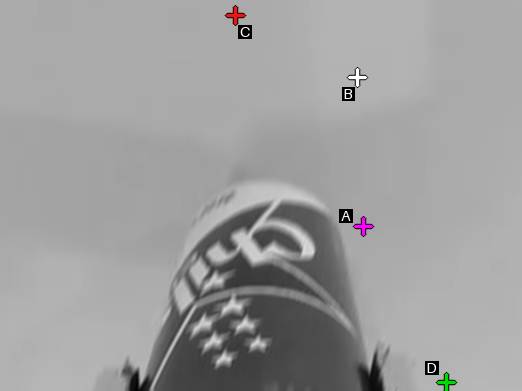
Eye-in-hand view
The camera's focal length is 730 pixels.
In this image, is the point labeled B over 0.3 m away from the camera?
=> no
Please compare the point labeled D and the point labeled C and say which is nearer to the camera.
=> point labeled C
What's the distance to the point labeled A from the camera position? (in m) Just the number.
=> 0.265
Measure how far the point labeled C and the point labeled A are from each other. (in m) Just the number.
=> 0.089
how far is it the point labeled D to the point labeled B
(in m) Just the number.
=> 0.133
